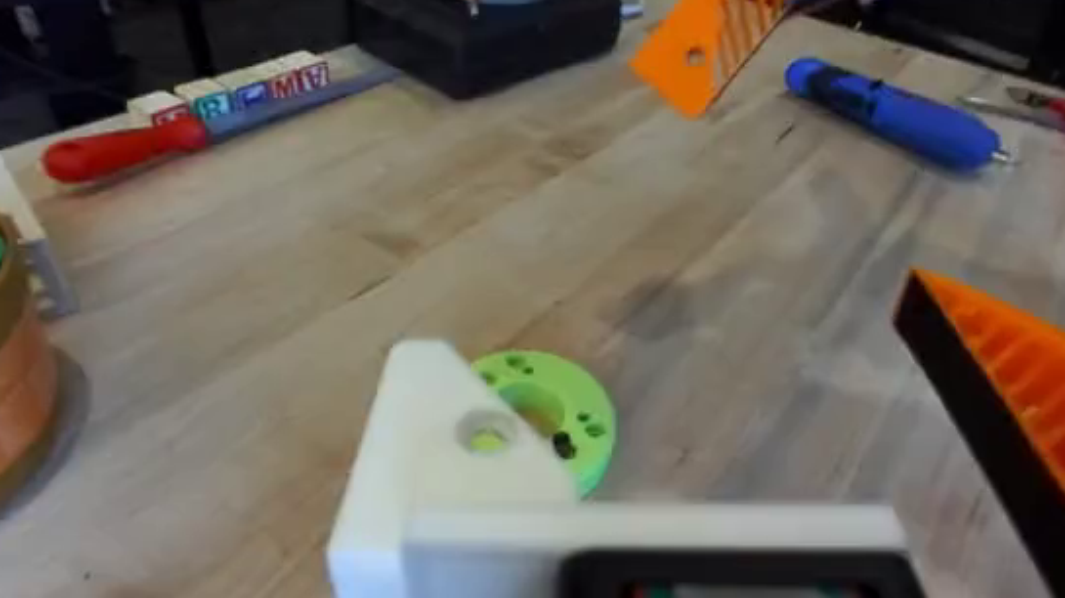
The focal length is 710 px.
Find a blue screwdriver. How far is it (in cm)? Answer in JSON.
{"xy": [894, 110], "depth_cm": 63.5}
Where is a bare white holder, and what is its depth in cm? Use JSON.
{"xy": [444, 462], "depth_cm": 10.6}
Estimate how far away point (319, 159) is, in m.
0.55
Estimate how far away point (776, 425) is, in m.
0.37
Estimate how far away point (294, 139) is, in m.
0.57
